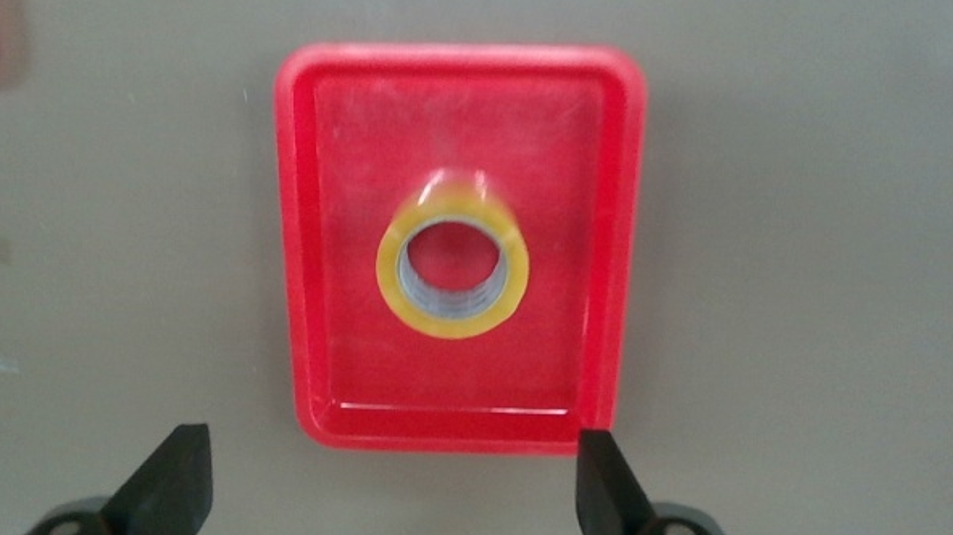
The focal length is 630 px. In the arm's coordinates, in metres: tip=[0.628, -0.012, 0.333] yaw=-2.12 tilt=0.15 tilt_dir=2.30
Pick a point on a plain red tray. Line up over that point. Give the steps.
Plain red tray: at (374, 118)
Spot straight below the gripper: (441, 183)
Gap right in the image ≈ -0.051 m
Gap up in the image ≈ 0.049 m
Image right, in the arm's axes = (cos(yaw), sin(yaw)) = (cos(-2.12), sin(-2.12)) = (-0.522, -0.853)
Image up, in the arm's axes = (-sin(yaw), cos(yaw)) = (0.853, -0.522)
Move = gap right · image right + gap up · image up = -0.051 · (-0.522, -0.853) + 0.049 · (0.853, -0.522) = (0.068, 0.018) m
New position = tip + move = (0.628, -0.012) + (0.068, 0.018) = (0.696, 0.006) m
Length of the move = √(0.068² + 0.018²) = 0.070 m
Lined up to begin with (within 0.02 m)? 0.070 ≥ 0.02, so no
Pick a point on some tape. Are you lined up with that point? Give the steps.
Tape: at (439, 311)
Spot straight below the gripper: (441, 183)
Gap right in the image ≈ -0.002 m
Gap up in the image ≈ -0.096 m
Image right, in the arm's axes = (cos(yaw), sin(yaw)) = (cos(-2.12), sin(-2.12)) = (-0.522, -0.853)
Image up, in the arm's axes = (-sin(yaw), cos(yaw)) = (0.853, -0.522)
Move = gap right · image right + gap up · image up = -0.002 · (-0.522, -0.853) + (-0.096) · (0.853, -0.522) = (-0.081, 0.052) m
New position = tip + move = (0.628, -0.012) + (-0.081, 0.052) = (0.547, 0.040) m
Length of the move = √((-0.081)² + 0.052²) = 0.096 m
Lined up (within 0.02 m)? 0.096 ≥ 0.02, so no
